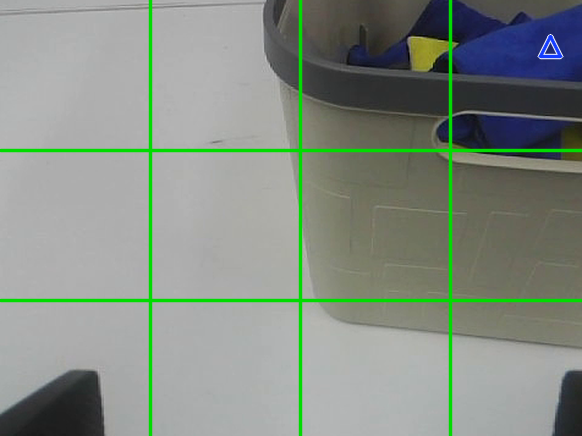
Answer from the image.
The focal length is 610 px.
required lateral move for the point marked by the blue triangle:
right
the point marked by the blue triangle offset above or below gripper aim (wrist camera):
up 6 cm
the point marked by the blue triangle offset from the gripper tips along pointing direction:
33 cm
